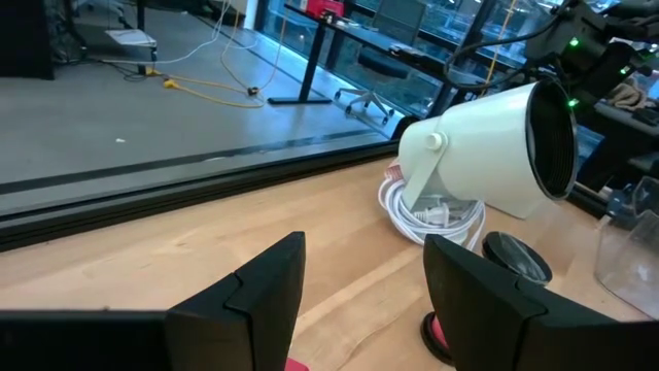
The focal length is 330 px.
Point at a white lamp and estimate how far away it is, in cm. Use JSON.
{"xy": [490, 153], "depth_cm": 29.5}
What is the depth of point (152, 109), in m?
2.208
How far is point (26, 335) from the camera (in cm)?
3.6
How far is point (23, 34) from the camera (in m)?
1.938
